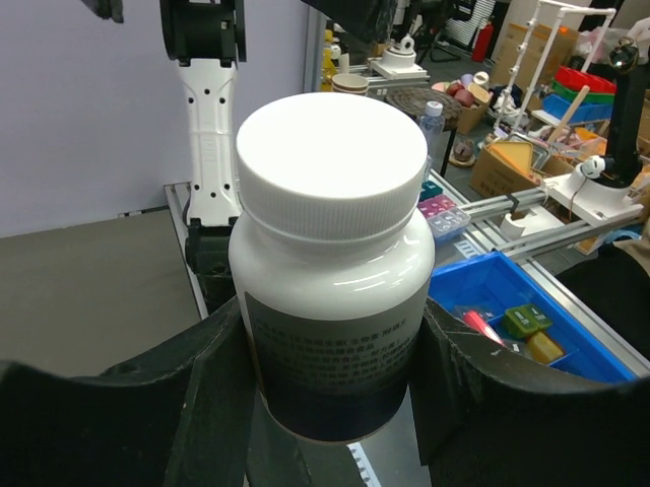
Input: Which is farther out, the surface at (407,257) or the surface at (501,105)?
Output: The surface at (501,105)
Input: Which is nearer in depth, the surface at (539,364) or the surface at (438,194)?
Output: The surface at (539,364)
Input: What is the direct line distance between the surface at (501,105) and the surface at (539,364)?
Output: 342.3 centimetres
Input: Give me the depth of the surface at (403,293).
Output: 8.5 centimetres
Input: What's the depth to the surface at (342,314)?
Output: 8.1 centimetres
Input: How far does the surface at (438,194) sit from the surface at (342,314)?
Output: 74.5 centimetres
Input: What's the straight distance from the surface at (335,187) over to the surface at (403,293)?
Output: 3.0 centimetres
